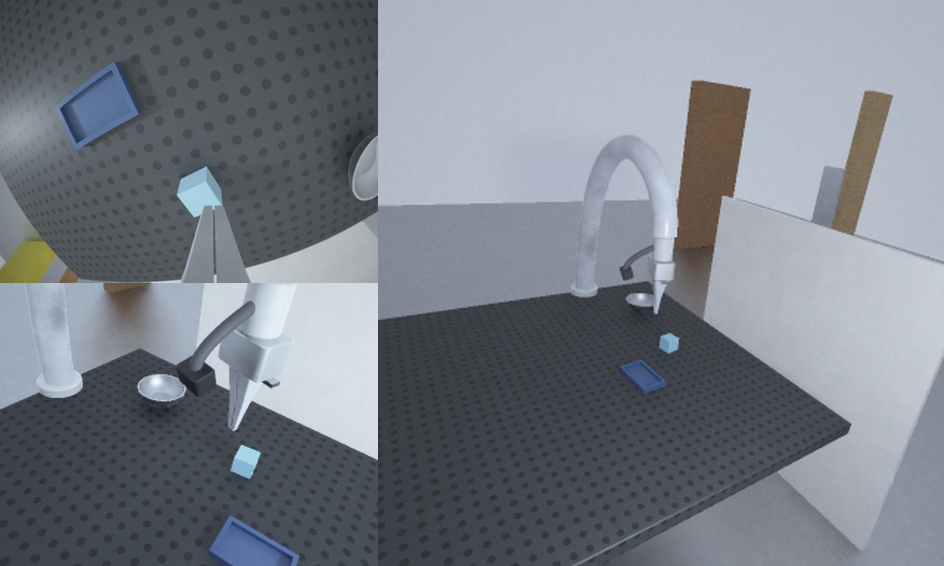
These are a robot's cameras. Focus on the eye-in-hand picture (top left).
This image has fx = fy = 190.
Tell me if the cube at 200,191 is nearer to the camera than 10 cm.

no

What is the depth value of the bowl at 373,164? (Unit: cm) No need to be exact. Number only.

19

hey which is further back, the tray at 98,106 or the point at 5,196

point at 5,196

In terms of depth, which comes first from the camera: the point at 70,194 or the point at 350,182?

point at 350,182

